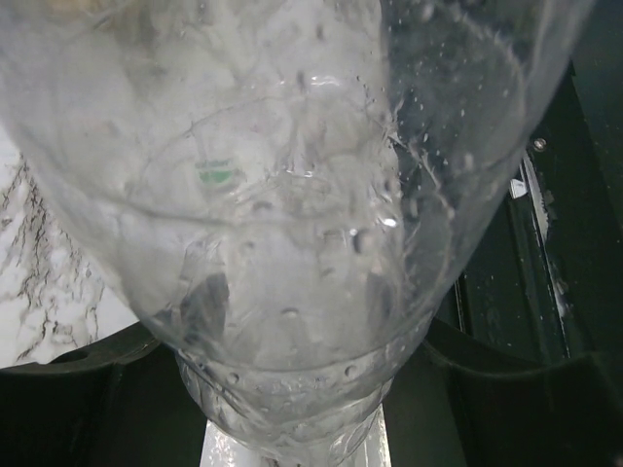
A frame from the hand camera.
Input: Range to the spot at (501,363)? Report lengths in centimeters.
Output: Roughly 7.1cm from the viewpoint.
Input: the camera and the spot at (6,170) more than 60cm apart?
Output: no
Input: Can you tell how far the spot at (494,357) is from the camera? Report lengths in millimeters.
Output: Somewhere near 76mm.
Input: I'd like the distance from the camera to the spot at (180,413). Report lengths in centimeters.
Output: Its depth is about 10.0cm.
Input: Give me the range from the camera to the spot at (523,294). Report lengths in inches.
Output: Roughly 10.3in from the viewpoint.
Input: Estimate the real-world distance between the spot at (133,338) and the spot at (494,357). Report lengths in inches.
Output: 3.1in or so.
